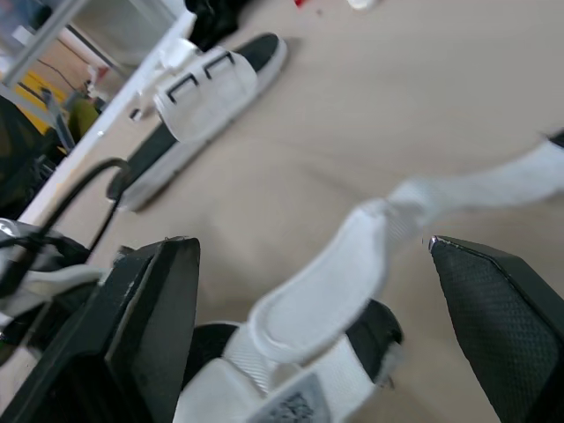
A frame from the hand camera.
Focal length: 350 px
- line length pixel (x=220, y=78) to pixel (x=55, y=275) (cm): 22.3
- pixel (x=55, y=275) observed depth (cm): 21.3
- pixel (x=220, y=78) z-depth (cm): 33.3
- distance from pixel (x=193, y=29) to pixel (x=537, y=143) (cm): 45.5
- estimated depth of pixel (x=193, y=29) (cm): 47.7
